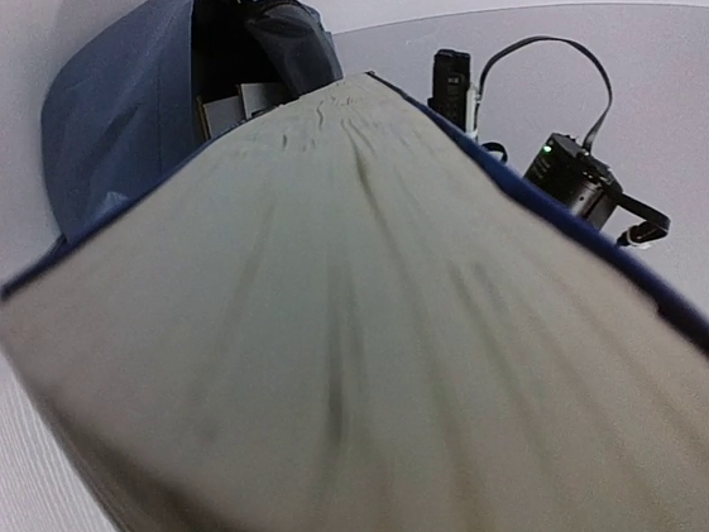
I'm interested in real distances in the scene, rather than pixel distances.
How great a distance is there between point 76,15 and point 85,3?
1.5 centimetres

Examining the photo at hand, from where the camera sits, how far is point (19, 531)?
0.158 m

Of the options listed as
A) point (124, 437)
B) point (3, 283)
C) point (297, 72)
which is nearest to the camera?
point (124, 437)

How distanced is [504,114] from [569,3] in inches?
11.44

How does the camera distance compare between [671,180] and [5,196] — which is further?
[671,180]

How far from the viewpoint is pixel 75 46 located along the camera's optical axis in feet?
0.743

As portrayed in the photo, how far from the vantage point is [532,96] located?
724mm

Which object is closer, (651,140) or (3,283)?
(3,283)

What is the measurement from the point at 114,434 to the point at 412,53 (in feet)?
2.791

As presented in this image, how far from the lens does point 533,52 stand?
0.716m

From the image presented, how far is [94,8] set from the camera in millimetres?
239

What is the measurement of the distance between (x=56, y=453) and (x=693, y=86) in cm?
106.3

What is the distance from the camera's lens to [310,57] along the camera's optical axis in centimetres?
33.1

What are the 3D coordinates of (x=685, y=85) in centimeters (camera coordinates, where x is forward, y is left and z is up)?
(62.8, -66.2, 35.1)

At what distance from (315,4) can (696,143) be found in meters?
0.776

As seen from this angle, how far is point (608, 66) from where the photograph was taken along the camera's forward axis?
2.215 feet

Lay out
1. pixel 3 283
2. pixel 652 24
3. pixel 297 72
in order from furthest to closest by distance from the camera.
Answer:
pixel 652 24, pixel 297 72, pixel 3 283

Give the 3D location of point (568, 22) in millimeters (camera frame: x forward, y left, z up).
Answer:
(690, -430, 480)

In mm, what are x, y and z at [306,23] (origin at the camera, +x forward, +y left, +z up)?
(326, 40, 207)

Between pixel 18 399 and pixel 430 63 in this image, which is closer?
pixel 18 399

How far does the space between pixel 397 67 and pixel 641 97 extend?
1.619ft

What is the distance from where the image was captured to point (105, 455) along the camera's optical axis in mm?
95

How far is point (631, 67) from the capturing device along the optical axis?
0.661 meters
